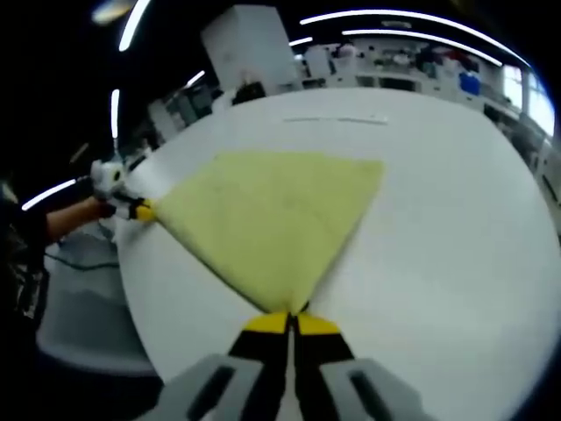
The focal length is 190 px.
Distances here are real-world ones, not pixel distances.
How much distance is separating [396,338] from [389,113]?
20.08 inches

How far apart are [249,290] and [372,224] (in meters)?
0.13

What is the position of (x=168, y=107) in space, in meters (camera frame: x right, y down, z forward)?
(-3.608, -3.644, 3.796)

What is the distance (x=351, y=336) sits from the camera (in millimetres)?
109

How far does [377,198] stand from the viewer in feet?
0.61

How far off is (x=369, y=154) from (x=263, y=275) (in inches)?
9.28

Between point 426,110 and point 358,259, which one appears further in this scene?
point 426,110

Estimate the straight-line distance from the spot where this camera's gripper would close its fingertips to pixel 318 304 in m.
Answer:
0.01

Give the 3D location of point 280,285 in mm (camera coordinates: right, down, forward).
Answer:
(-6, 44, 136)

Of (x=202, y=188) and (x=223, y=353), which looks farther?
(x=202, y=188)

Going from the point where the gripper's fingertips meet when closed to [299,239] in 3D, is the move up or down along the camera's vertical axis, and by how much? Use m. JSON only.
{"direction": "up", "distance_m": 0.045}

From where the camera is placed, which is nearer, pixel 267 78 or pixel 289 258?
pixel 289 258

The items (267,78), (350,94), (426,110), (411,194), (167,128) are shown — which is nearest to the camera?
(411,194)

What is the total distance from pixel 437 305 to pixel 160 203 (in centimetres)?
45.6

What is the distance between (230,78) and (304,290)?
132.64 inches

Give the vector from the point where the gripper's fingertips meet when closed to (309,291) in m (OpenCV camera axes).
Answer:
(0.004, -0.009, 0.000)

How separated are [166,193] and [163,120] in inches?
231.02

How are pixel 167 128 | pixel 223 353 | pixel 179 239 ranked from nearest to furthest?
pixel 223 353 < pixel 179 239 < pixel 167 128

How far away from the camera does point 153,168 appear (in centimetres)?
69.9

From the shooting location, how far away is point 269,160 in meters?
0.29

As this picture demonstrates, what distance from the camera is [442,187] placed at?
169mm

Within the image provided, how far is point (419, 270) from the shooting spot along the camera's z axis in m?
0.12

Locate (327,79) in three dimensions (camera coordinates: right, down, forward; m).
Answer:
(0.490, -1.860, 1.715)

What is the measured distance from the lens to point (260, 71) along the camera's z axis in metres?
1.98

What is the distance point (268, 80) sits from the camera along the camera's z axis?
2109mm

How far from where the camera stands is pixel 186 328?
0.466 feet

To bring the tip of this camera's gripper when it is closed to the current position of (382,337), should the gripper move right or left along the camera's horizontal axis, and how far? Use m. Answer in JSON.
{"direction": "right", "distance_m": 0.055}
